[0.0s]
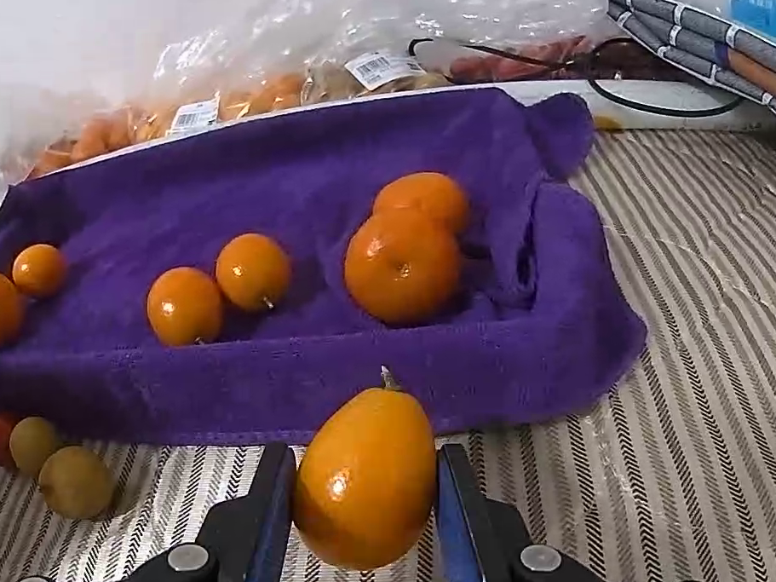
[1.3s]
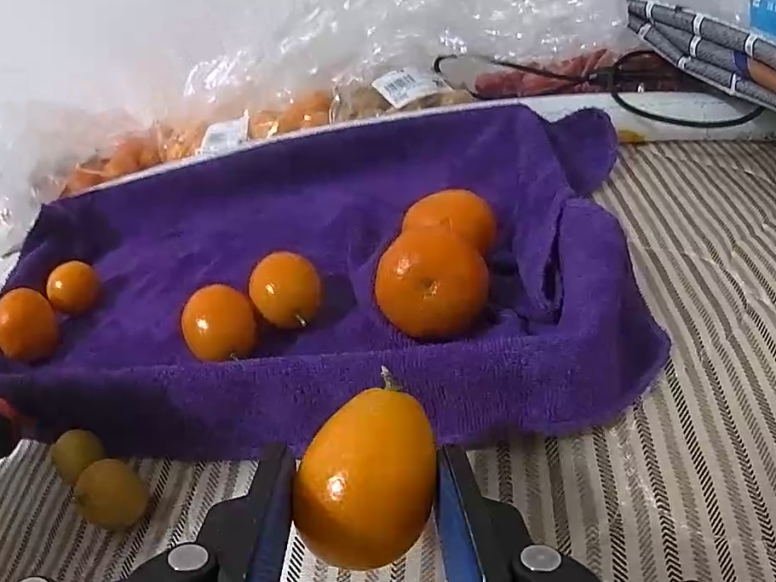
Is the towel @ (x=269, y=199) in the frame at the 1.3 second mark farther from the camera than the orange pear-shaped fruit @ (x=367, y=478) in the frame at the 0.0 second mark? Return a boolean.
True
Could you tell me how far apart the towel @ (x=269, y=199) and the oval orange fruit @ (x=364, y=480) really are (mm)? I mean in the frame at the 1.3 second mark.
267 millimeters.
